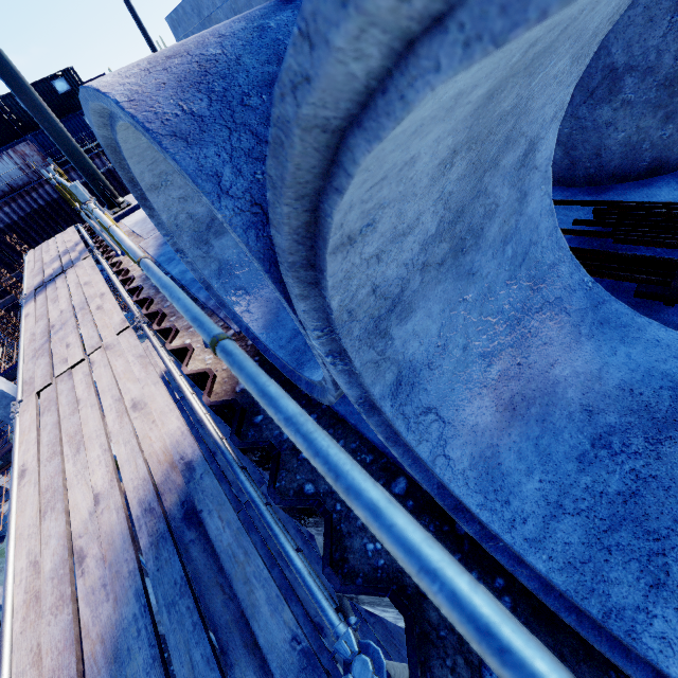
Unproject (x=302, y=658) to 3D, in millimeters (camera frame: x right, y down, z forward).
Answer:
(-148, 1296, 1375)

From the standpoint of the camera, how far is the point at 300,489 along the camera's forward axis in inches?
69.9

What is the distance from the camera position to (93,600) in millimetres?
1848

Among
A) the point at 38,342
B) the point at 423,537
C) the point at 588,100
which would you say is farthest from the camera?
the point at 38,342

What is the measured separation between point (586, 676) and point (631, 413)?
0.90 meters

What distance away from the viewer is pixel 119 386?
324 centimetres

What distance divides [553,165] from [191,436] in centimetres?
349

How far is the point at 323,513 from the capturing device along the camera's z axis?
1624mm

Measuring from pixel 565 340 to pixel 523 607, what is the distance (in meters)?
1.06

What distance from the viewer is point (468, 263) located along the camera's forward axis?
131cm

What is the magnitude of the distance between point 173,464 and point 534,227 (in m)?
2.58

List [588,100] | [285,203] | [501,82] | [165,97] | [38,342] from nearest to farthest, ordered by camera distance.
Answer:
1. [285,203]
2. [501,82]
3. [165,97]
4. [588,100]
5. [38,342]

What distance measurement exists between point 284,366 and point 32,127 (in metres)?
38.1

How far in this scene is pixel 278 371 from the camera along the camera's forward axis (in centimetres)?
248

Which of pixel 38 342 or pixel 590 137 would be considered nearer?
pixel 590 137

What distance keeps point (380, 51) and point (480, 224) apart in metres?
1.08

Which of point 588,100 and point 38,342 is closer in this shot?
point 588,100

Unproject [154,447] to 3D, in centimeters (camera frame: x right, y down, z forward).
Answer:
(-138, 81, 253)

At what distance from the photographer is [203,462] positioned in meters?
2.24

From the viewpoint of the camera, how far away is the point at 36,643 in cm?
181

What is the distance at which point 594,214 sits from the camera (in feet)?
7.45

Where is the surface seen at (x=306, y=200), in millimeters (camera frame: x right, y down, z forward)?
(-58, -247, 606)

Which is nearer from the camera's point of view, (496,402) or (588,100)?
(496,402)
